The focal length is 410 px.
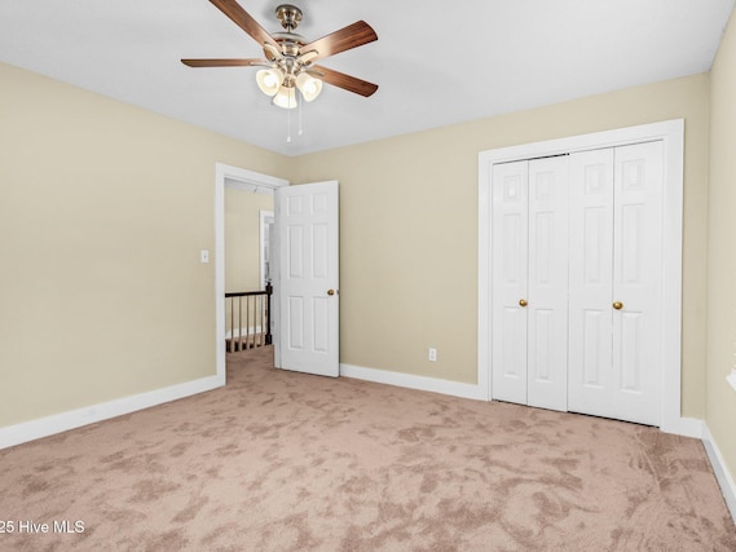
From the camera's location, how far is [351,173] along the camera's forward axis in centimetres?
437

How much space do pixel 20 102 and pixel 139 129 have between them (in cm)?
77

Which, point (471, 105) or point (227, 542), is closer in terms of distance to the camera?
point (227, 542)

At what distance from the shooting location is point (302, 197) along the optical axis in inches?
179

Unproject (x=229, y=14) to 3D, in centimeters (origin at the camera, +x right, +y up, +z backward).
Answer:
(-58, 111, -176)

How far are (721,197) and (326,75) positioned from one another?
7.60ft

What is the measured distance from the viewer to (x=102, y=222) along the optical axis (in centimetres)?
321

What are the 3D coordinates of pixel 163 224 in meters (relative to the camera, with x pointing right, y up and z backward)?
(-1.76, 0.45, -3.61)

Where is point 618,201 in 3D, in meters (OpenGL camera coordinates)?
(1.86, 0.55, -2.98)

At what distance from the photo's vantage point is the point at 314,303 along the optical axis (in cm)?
449

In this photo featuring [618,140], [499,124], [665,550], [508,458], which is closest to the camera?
[665,550]

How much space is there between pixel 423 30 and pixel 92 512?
296cm

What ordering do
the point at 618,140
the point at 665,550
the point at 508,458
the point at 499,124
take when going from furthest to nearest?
the point at 499,124
the point at 618,140
the point at 508,458
the point at 665,550

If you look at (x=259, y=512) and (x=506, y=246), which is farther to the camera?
(x=506, y=246)

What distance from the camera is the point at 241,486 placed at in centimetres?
218

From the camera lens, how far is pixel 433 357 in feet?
12.7

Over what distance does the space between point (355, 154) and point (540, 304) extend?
7.82 ft

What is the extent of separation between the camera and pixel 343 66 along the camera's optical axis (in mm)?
2698

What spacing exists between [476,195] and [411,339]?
58.3 inches

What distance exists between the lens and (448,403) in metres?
3.49

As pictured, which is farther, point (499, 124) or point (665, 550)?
point (499, 124)

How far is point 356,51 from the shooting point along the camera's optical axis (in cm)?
250

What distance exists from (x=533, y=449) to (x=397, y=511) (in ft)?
3.65
